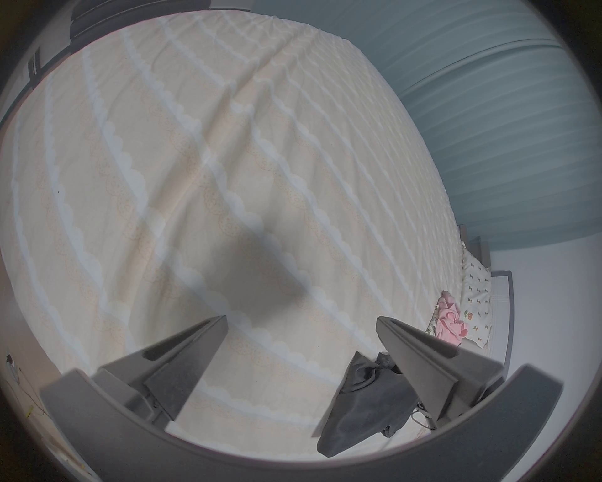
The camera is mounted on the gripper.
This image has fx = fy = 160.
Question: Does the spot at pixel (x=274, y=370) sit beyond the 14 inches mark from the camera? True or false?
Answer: False.

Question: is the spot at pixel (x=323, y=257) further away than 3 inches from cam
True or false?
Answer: True.

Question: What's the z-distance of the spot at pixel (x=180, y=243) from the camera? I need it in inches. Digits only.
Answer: 4.6

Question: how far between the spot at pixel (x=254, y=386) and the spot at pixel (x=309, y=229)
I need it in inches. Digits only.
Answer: 7.4

